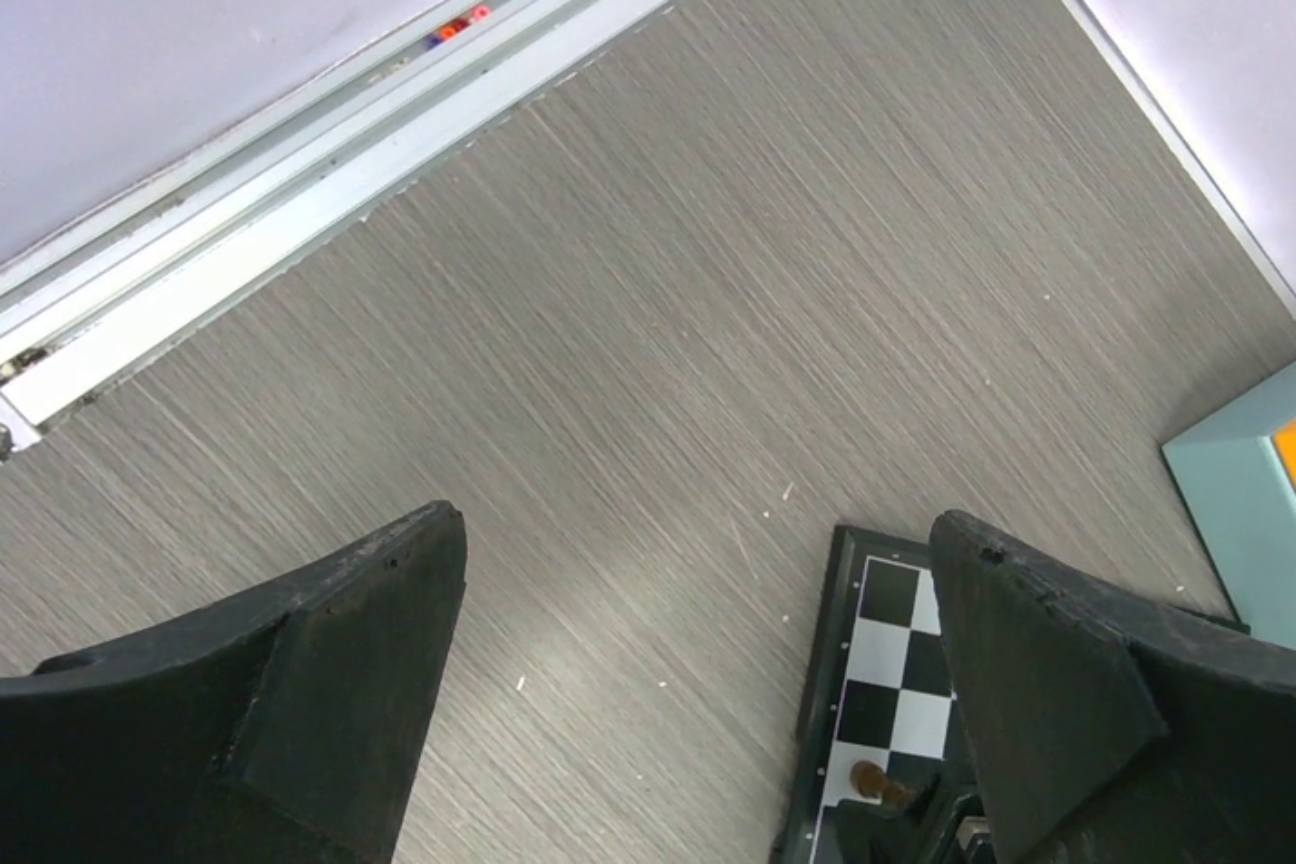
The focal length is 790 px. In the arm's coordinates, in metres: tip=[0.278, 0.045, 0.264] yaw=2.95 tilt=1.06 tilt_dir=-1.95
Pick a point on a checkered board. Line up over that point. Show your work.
Checkered board: pixel (881, 709)
Where the gripper would land: (542, 547)
Offset right in the picture: about 0.174 m
Offset up in the picture: about -0.082 m
Picture right, in the arm's axes = (cos(yaw), sin(yaw)) = (cos(2.95), sin(2.95)) = (-0.982, 0.190)
Picture up, in the arm's axes = (-sin(yaw), cos(yaw)) = (-0.190, -0.982)
Move = offset right * picture right + offset up * picture up = 0.174 * (-0.982, 0.190) + (-0.082) * (-0.190, -0.982) = (-0.155, 0.114) m
New position = tip + move = (0.278, 0.045) + (-0.155, 0.114) = (0.123, 0.159) m
Distance to move = sqrt((-0.155)^2 + 0.114^2) = 0.192 m
Already lined up (within 0.02 m)? 0.192 >= 0.02, so no
